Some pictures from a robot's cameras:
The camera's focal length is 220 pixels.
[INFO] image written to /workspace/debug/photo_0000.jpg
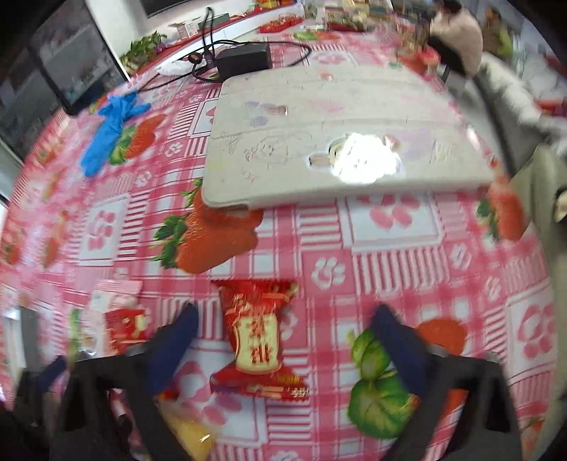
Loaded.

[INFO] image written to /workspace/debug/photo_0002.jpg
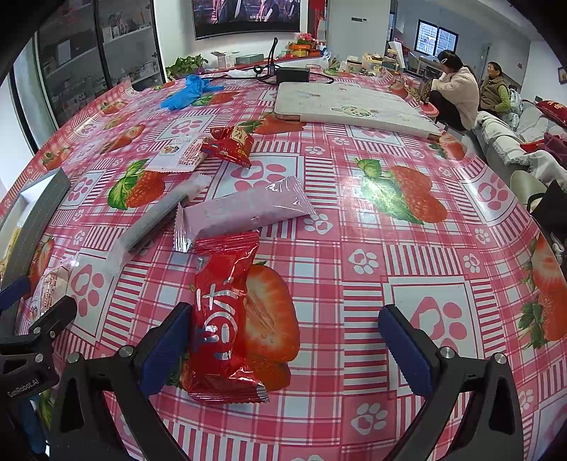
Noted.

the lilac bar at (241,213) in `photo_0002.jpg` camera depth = 14 centimetres
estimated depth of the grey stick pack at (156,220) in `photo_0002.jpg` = 13 centimetres
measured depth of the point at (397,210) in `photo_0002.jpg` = 16 centimetres
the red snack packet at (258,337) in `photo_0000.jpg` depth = 9 centimetres
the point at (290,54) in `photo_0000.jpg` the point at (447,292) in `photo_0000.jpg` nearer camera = the point at (447,292) in `photo_0000.jpg`
